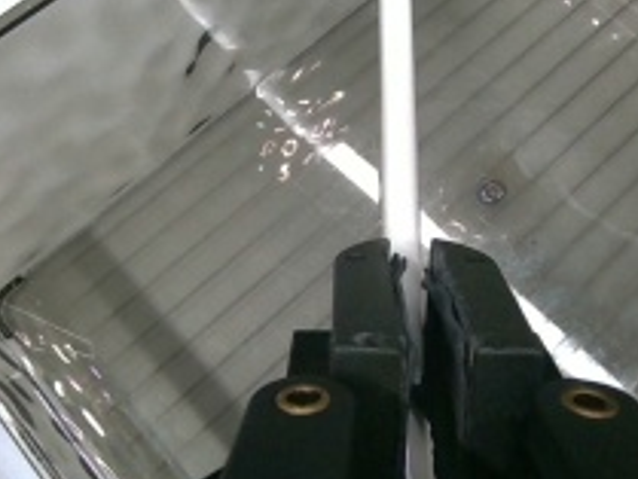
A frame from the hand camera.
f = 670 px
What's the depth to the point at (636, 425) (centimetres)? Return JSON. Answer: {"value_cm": 6.3}
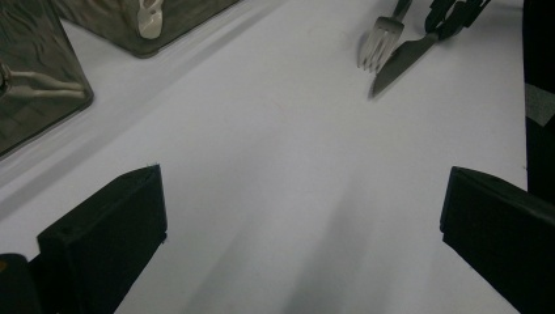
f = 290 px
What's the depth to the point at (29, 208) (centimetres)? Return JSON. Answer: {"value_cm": 13.2}
